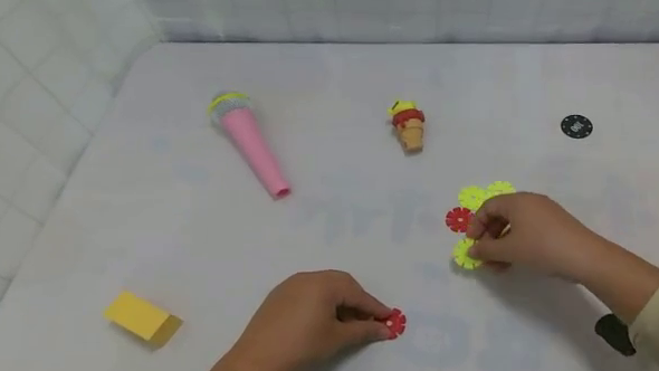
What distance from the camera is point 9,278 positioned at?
0.642m

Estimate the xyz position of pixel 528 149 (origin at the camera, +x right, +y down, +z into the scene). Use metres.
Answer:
(0.236, -0.046, 0.589)

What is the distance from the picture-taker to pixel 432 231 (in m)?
0.564

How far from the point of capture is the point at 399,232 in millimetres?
570

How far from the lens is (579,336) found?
0.471 meters

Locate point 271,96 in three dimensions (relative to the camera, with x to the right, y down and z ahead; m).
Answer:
(-0.075, -0.133, 0.714)

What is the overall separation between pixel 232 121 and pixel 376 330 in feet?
1.053

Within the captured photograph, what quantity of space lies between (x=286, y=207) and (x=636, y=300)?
0.377 metres

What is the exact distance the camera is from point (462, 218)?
0.566 m

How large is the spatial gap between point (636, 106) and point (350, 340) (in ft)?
1.487

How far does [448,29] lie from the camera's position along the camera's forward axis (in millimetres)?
689

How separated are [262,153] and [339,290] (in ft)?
0.739

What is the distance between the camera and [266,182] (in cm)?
62.6

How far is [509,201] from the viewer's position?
0.477m

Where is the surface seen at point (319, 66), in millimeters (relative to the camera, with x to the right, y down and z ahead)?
(-15, -185, 736)

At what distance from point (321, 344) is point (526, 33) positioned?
51.5 centimetres

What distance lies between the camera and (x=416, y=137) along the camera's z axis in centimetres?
61.7
